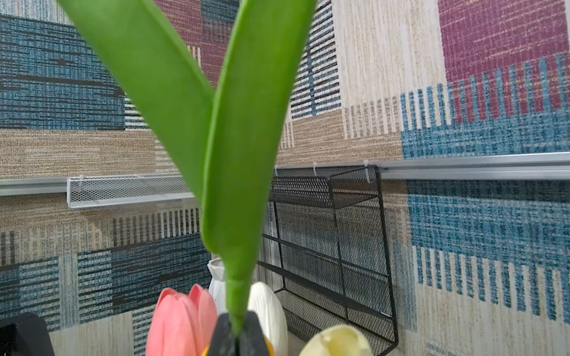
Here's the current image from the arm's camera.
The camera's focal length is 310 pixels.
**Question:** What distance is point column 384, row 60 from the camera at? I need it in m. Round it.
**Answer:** About 0.58 m.

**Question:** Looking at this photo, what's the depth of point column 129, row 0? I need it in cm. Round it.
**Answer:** The depth is 6 cm.

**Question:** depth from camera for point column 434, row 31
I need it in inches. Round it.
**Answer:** Close to 20 in.

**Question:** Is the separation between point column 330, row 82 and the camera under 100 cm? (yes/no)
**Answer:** yes

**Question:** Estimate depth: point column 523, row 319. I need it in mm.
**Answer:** Roughly 485 mm from the viewpoint.

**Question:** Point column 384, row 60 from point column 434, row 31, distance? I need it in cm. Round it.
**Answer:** Looks like 9 cm.

